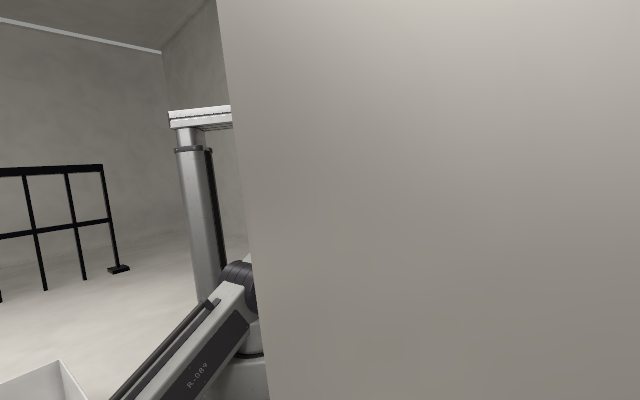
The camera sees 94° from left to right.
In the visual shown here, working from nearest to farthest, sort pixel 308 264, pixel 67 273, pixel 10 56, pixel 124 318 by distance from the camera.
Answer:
1. pixel 308 264
2. pixel 124 318
3. pixel 67 273
4. pixel 10 56

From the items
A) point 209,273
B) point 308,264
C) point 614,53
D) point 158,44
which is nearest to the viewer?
point 614,53

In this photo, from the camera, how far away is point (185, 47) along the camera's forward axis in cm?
486.0

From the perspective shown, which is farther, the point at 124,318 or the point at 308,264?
the point at 124,318

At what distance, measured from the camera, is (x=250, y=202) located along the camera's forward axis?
27.0 cm

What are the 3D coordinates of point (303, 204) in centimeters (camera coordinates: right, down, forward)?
(-1.2, 0.3, 22.3)

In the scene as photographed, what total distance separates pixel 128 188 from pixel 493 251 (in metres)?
6.321

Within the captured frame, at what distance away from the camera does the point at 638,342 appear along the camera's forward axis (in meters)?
0.110

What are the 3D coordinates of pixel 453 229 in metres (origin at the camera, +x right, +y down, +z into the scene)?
(0.067, 0.015, 0.150)

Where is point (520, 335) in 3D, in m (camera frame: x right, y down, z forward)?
(0.092, 0.062, 0.136)

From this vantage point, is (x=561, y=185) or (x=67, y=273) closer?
(x=561, y=185)

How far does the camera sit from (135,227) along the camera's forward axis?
5437 millimetres

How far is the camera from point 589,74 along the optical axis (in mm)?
109

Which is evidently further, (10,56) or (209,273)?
(10,56)

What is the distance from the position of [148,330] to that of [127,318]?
33.4cm

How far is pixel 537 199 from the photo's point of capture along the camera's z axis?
0.125 metres

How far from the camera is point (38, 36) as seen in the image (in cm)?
455.7

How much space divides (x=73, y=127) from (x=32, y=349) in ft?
14.525

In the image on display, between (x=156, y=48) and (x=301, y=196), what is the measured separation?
6.661 metres

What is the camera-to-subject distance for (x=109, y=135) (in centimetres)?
518.5

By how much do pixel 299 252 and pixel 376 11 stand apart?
167 millimetres

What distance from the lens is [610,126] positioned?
107 mm

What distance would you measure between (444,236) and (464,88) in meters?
0.072
